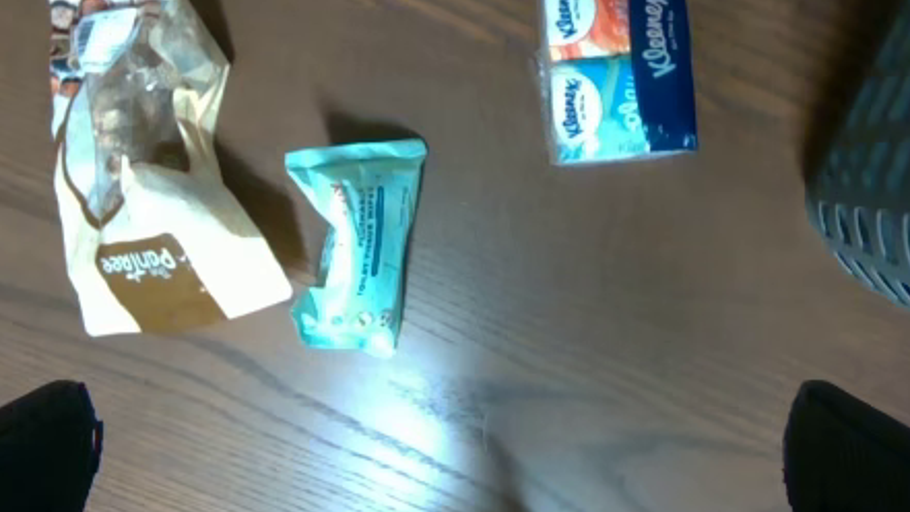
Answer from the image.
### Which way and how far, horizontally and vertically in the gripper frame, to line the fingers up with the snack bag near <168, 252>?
In gripper coordinates, pointing the fingers straight at the snack bag near <168, 252> calls for a shift of 13.9 cm left and 13.0 cm down.

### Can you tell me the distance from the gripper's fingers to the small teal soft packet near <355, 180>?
Around 27.6 cm to the small teal soft packet near <355, 180>.

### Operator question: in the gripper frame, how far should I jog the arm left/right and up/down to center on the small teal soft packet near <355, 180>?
To center the small teal soft packet near <355, 180> on the tool axis, the gripper moves 3.1 cm left and 8.8 cm down.

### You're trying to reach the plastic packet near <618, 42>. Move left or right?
I'd say right.

